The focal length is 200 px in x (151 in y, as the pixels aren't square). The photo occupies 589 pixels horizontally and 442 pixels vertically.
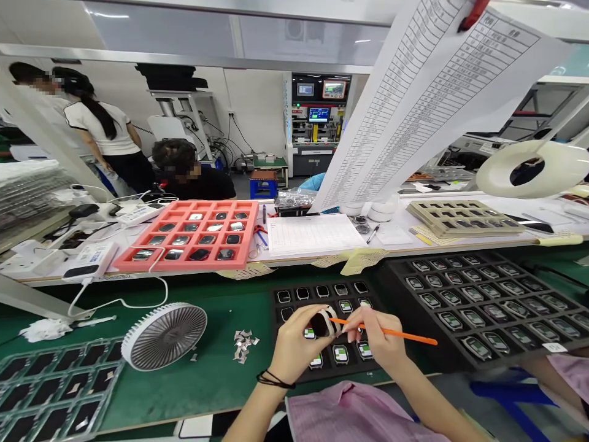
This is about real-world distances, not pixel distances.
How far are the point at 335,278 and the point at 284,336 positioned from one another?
1.537ft

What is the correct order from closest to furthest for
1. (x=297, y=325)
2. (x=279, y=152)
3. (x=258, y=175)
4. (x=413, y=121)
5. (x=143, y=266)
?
(x=413, y=121)
(x=297, y=325)
(x=143, y=266)
(x=258, y=175)
(x=279, y=152)

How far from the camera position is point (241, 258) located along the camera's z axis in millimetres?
515

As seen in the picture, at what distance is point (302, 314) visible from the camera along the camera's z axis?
0.308 m

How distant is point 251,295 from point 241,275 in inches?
5.90

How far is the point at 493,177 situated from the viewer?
36.9 cm

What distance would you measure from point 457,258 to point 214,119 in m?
3.372

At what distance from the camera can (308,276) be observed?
2.408 ft

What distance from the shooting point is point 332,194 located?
298 millimetres

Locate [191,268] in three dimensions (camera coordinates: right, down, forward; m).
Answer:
(-0.262, 0.161, 0.506)

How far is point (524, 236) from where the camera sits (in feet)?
2.190

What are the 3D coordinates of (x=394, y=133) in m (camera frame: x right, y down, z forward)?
(0.139, -0.161, 0.269)

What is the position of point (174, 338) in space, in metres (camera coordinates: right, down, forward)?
(-0.283, 0.366, 0.466)

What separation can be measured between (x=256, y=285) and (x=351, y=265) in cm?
34.9

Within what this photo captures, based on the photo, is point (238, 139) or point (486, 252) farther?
point (238, 139)

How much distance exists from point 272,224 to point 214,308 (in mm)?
415

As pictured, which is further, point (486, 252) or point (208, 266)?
point (486, 252)

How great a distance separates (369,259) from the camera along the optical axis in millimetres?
610

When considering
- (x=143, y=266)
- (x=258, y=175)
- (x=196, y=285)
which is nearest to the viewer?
(x=143, y=266)

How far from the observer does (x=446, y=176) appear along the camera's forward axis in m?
1.340

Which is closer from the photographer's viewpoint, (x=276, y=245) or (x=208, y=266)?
(x=208, y=266)

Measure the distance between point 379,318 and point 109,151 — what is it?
242.1 centimetres

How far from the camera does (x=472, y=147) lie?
43.88 inches
